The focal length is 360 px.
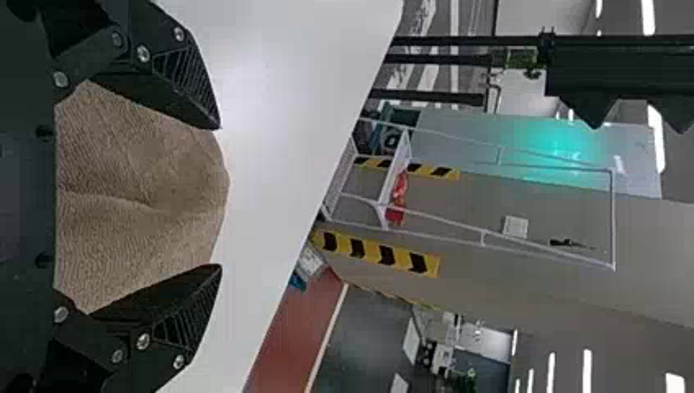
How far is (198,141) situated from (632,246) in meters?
2.167

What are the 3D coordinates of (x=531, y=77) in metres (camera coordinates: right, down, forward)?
(4.710, -3.090, 9.300)

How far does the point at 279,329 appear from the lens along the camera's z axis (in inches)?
82.48

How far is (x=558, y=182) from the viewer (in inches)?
82.73

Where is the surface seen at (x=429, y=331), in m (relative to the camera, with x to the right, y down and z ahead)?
(1.682, 2.973, 7.711)

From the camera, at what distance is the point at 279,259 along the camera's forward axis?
437mm

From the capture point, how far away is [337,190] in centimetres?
232.8

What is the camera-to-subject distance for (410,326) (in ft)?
20.400

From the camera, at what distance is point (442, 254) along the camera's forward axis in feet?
6.630

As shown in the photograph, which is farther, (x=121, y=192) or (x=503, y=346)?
(x=503, y=346)

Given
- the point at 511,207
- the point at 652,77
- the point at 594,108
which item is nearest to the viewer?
the point at 652,77

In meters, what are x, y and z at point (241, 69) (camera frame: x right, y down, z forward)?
(-0.101, -0.114, 0.323)

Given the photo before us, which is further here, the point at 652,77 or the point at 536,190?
the point at 536,190

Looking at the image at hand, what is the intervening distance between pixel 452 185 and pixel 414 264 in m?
0.566

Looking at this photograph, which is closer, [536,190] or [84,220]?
[84,220]

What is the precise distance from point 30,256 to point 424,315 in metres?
7.167

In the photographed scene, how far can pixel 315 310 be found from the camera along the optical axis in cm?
252.5

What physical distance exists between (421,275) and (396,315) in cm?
323.3

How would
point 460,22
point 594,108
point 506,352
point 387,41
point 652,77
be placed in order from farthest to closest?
1. point 506,352
2. point 460,22
3. point 594,108
4. point 652,77
5. point 387,41

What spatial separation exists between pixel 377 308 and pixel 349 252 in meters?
2.083

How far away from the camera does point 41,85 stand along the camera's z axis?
0.329 feet

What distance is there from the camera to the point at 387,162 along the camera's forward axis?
2.449 meters

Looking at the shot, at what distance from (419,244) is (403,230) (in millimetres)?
132
